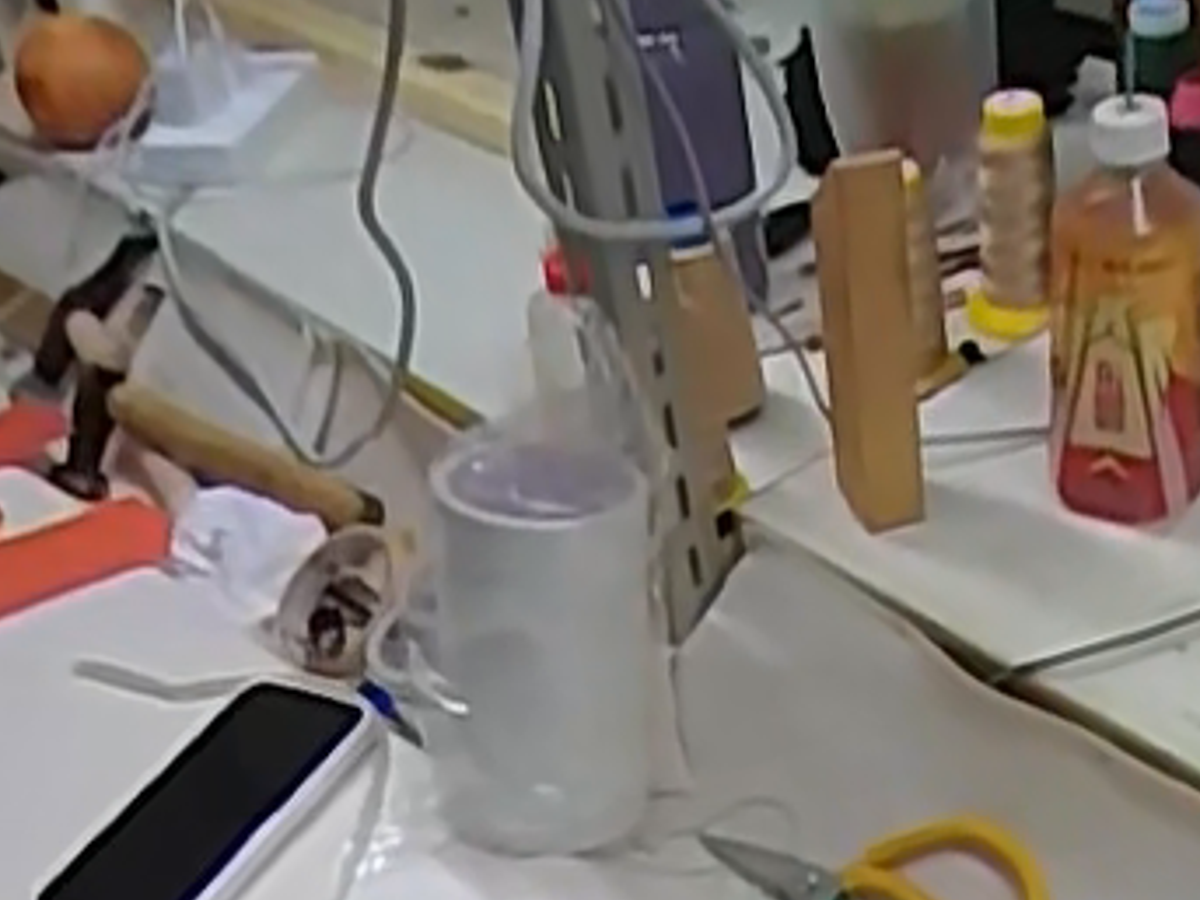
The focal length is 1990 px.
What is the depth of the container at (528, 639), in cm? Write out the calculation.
Edges: (530, 422), (525, 855)
Actual size ≈ 19.2 cm
Apparent size = √((530 − 525)² + (855 − 422)²) = 433 px
Depth = focal length × actual size ÷ apparent size = 1990 × 19.2 ÷ 433 = 88.2 cm
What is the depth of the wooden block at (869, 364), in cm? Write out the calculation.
Edges: (859, 155), (883, 531)
Actual size ≈ 16.5 cm
Apparent size = √((883 − 859)² + (531 − 155)²) = 377 px
Depth = focal length × actual size ÷ apparent size = 1990 × 16.5 ÷ 377 = 87.1 cm
